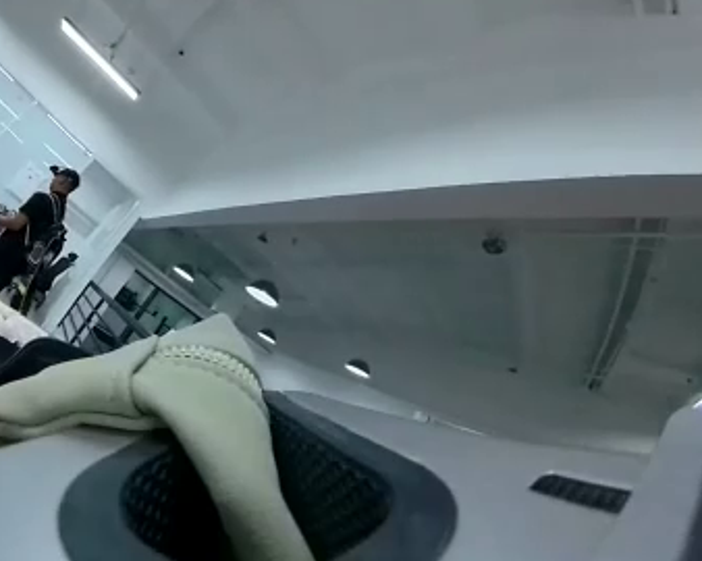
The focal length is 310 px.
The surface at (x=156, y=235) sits 5466 mm from the camera.
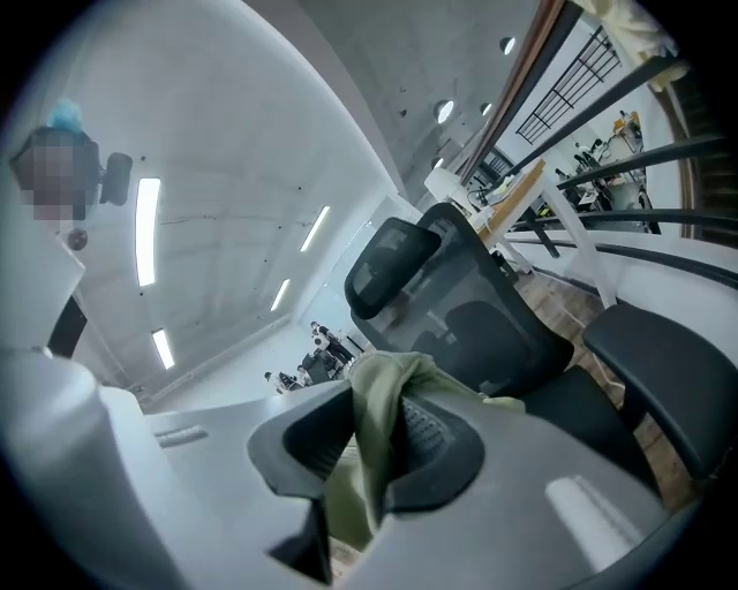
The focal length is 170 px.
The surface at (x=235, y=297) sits 4071 mm from the camera.
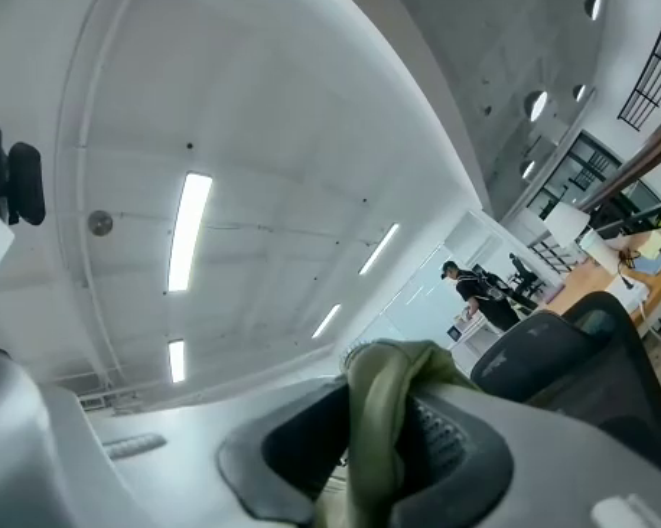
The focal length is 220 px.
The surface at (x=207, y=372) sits 3916 mm from the camera.
